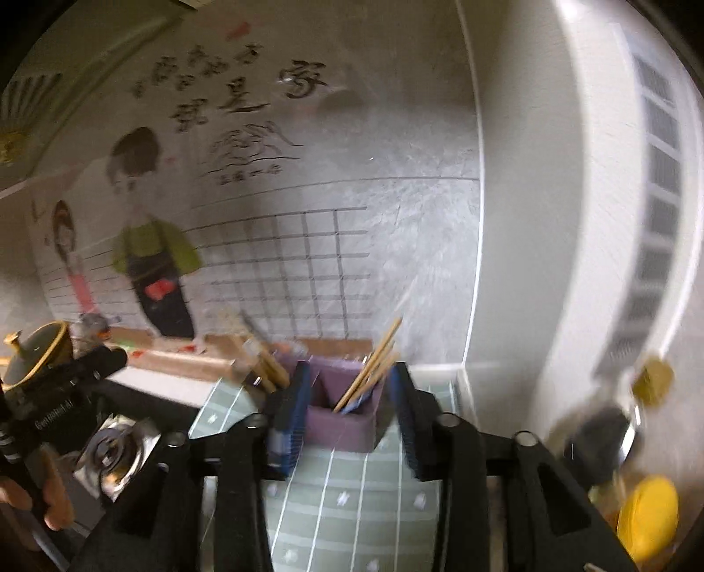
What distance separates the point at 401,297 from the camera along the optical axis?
1.196 feet

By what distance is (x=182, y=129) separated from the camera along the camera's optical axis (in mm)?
274

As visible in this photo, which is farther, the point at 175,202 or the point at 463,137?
the point at 175,202

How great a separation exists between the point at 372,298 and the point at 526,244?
22.0cm

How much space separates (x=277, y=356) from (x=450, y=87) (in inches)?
17.20

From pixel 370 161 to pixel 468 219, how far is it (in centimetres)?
13.8

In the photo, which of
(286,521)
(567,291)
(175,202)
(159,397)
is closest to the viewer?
(567,291)

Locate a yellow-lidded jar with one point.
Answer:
(647, 519)

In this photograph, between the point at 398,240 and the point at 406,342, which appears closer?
the point at 398,240

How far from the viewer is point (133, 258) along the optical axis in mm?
389

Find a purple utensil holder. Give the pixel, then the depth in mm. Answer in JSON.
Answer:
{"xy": [341, 416], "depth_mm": 299}

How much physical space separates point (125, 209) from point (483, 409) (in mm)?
651

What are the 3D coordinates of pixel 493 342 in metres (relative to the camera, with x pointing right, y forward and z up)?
(0.166, 0.283, -0.051)

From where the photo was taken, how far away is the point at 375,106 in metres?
0.251

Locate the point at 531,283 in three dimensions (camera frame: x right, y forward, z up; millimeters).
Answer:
(150, 190, 13)

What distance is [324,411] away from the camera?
1.006 feet

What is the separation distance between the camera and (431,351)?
40.3 centimetres

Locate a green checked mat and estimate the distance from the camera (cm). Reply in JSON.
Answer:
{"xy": [352, 497], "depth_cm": 28.3}

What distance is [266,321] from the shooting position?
413 mm

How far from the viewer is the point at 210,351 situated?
0.466m
